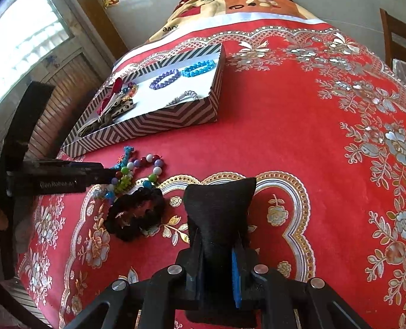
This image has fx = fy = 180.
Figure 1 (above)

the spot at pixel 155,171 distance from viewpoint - 18.9 centimetres
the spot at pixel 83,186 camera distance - 14.2 centimetres
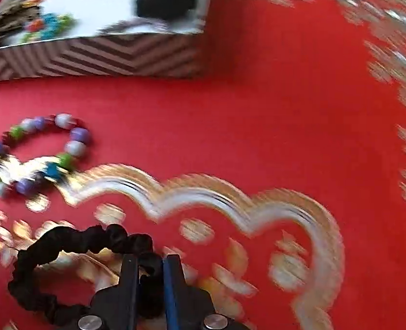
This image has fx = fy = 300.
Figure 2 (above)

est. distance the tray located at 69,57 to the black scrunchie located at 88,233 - 12.6 centimetres
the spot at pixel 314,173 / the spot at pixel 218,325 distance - 10.8 centimetres
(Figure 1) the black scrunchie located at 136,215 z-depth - 16.9 centimetres
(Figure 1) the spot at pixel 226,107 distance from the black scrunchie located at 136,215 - 16.6 centimetres
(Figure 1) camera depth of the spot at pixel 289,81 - 22.6 centimetres
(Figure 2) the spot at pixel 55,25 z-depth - 22.9 centimetres
